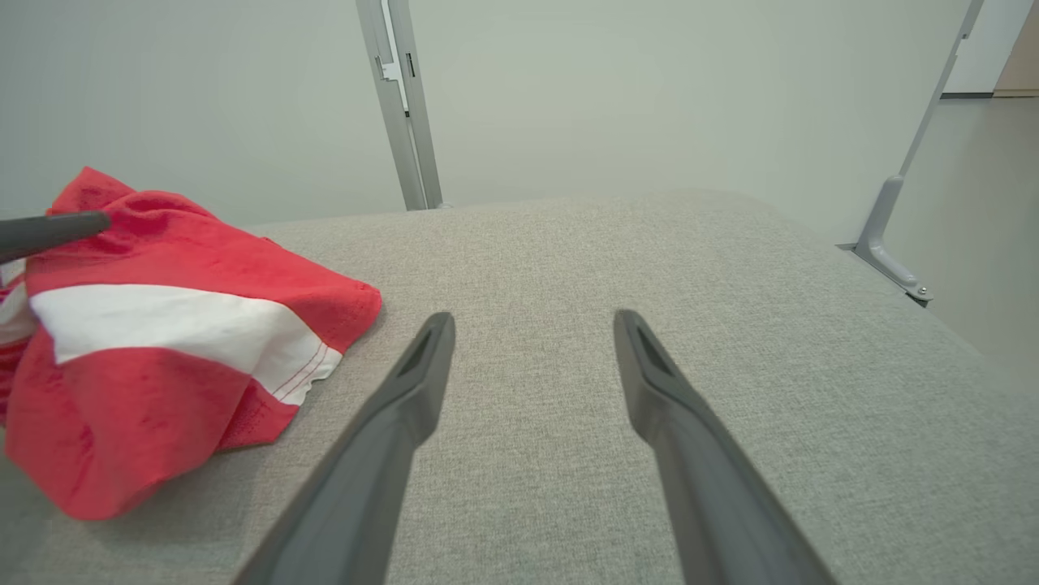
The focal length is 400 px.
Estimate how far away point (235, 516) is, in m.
0.177
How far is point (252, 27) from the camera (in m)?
0.602
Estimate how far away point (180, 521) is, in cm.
17.5
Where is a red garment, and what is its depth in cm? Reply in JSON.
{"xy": [196, 322], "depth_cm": 16.9}
